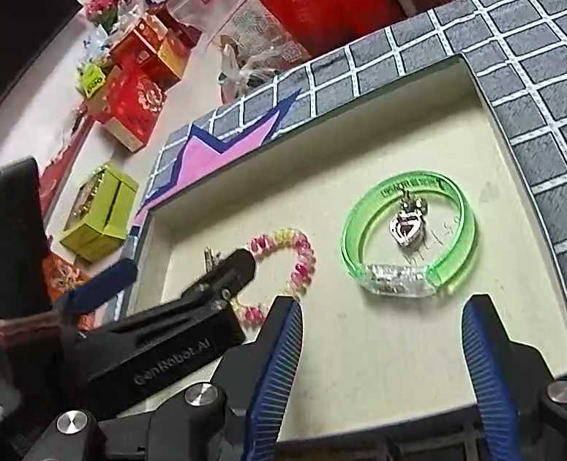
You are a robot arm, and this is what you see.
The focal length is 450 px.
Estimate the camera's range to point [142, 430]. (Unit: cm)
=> 8.2cm
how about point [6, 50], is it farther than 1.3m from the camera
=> yes
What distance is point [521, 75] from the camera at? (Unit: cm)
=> 26.0cm
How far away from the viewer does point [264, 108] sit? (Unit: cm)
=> 44.1cm
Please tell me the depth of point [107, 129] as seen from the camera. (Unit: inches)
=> 88.1in
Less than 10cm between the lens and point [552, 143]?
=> no
